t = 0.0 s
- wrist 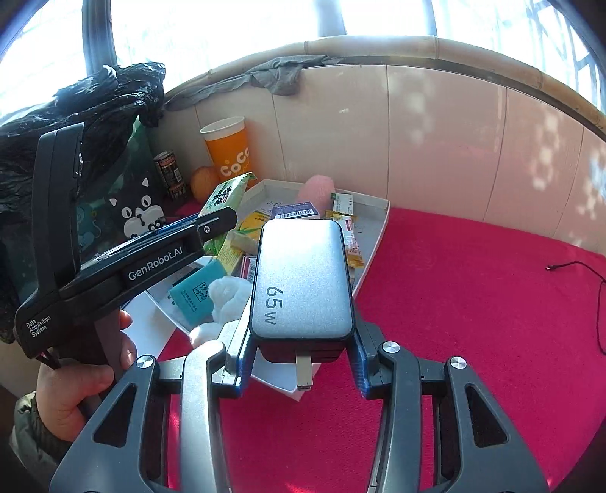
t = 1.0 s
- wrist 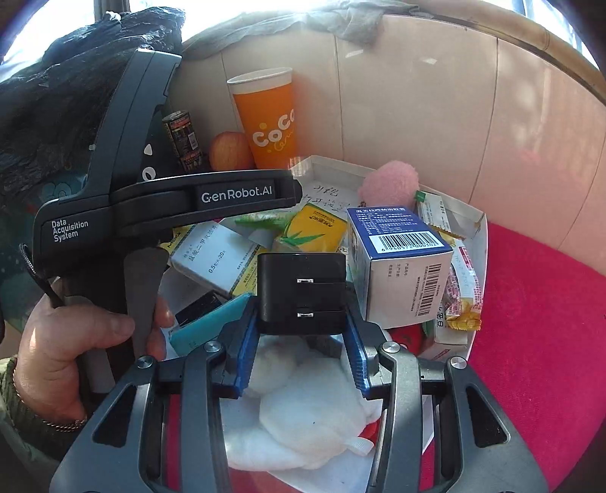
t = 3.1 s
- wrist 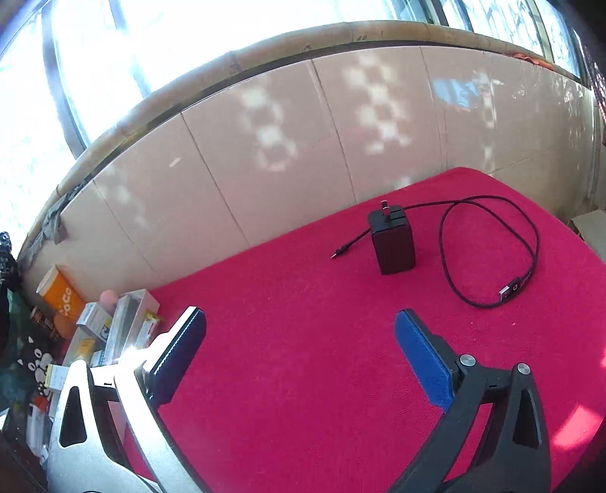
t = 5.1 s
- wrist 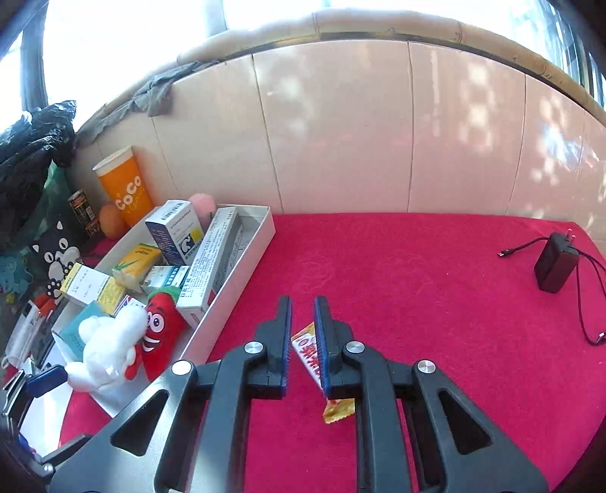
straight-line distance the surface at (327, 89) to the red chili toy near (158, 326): 13 inches.
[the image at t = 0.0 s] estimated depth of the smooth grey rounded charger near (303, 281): 4 inches.
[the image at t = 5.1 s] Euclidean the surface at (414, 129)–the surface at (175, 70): 15 inches.
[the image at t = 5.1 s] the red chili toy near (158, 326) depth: 7 inches.
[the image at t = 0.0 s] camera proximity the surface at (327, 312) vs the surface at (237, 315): The surface at (327, 312).
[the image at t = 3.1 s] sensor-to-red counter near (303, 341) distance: 9 inches.
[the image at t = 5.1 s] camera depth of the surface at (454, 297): 8 inches.
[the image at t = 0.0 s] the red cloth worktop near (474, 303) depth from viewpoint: 9 inches.
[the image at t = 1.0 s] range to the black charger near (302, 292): 4 inches.
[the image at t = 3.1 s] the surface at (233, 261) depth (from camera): 15 inches.
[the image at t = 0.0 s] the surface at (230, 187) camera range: 8 inches.
